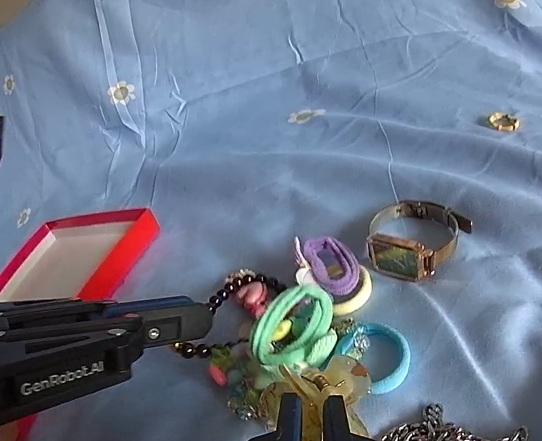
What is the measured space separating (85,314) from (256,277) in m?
0.106

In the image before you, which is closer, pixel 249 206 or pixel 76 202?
pixel 249 206

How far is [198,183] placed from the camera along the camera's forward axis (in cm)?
40.9

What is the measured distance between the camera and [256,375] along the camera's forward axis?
0.543ft

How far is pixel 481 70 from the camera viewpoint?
0.383 meters

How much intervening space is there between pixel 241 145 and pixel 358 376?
0.347 metres

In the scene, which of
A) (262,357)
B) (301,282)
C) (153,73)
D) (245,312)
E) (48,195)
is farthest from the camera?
(48,195)

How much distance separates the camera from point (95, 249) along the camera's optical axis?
38.4 centimetres

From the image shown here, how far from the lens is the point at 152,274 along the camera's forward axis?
307 mm

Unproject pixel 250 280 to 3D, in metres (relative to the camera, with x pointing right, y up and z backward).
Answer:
(-0.013, -0.037, -0.233)

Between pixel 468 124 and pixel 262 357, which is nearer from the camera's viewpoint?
pixel 262 357

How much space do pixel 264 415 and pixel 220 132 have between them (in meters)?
0.419

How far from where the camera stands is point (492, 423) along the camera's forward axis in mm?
113

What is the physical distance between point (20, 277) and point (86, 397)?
0.282 meters

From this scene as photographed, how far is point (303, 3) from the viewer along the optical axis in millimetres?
505

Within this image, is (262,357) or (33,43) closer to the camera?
(262,357)

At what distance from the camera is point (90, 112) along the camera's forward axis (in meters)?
0.600

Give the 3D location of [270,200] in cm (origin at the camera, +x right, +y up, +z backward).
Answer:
(-0.1, 1.7, -32.4)

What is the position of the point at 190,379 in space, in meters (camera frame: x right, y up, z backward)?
(-0.046, -0.085, -0.192)

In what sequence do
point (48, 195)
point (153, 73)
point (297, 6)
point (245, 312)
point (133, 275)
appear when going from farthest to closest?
point (48, 195) > point (153, 73) > point (297, 6) > point (133, 275) > point (245, 312)

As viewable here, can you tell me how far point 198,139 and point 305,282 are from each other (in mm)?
377

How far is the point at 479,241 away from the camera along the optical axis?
19.9cm

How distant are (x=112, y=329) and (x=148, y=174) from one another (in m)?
0.407
